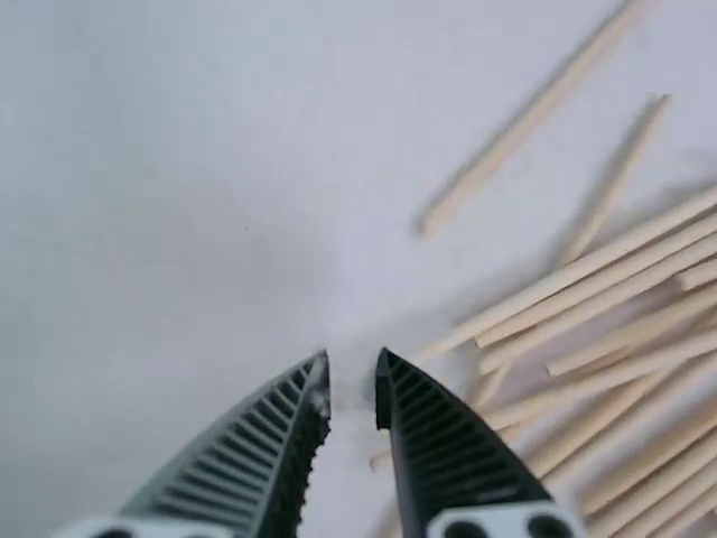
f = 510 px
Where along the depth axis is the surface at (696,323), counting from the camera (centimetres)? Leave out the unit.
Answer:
17.8
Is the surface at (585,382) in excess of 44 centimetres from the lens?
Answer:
no
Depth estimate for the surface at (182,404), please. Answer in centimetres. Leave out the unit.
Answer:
18.3
